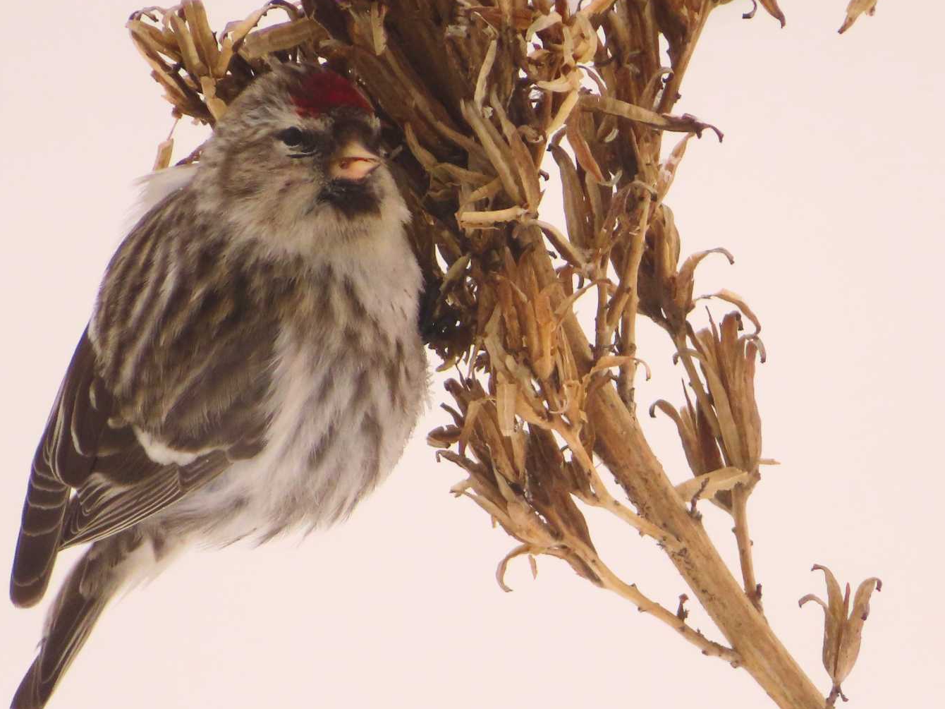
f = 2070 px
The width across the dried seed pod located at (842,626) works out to 1 centimetre.
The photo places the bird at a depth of 38 centimetres.
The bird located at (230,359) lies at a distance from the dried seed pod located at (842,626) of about 12 centimetres.
